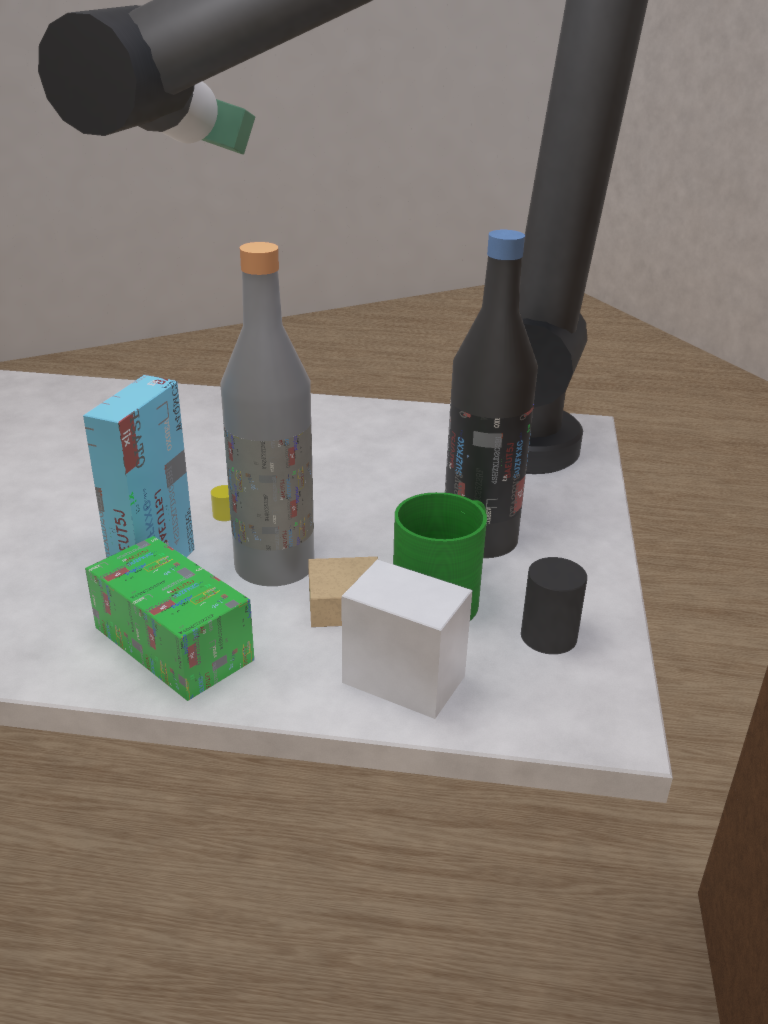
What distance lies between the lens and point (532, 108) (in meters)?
4.089

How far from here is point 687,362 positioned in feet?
12.030

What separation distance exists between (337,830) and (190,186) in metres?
2.650

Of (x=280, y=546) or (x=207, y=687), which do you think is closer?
(x=207, y=687)

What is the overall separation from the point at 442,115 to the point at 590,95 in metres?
3.294

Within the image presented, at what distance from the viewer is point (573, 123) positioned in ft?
2.883

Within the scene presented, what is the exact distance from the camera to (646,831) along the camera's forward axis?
175.0 centimetres

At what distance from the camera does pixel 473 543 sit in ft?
2.564

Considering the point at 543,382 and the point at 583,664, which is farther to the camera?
the point at 543,382

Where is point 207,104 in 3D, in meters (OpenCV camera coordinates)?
(-0.172, -0.398, 0.922)

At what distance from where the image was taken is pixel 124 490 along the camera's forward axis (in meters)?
0.785

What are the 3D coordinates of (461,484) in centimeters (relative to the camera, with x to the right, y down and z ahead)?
(7.2, -2.6, 88.0)

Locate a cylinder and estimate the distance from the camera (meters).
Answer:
[220,503], 0.948 meters

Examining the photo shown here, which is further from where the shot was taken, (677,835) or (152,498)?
(677,835)

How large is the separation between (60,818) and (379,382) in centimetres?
207.6

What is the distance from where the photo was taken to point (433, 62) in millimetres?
3777

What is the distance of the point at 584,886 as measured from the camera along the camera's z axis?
1647 mm

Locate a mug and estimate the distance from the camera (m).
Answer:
[442,553], 0.775 m

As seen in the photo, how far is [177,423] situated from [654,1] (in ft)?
11.602
